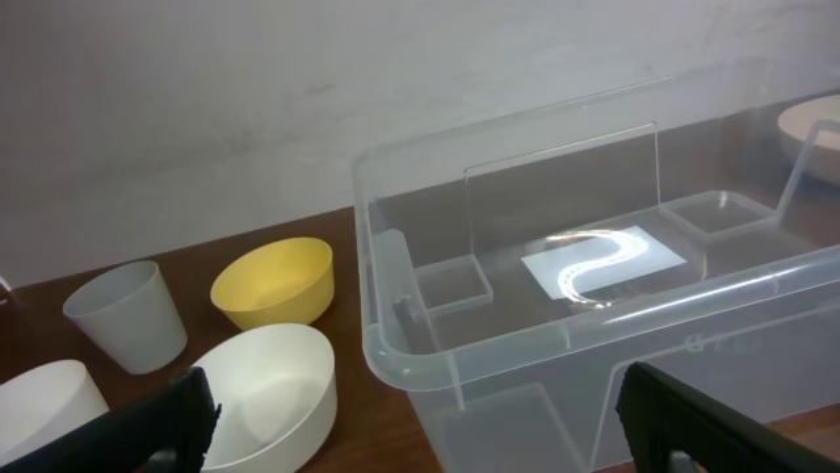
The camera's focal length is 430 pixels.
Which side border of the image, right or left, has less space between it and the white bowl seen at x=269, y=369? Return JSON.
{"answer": "left"}
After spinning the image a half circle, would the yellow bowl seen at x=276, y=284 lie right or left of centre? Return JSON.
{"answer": "right"}
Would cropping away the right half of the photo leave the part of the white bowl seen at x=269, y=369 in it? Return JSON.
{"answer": "yes"}
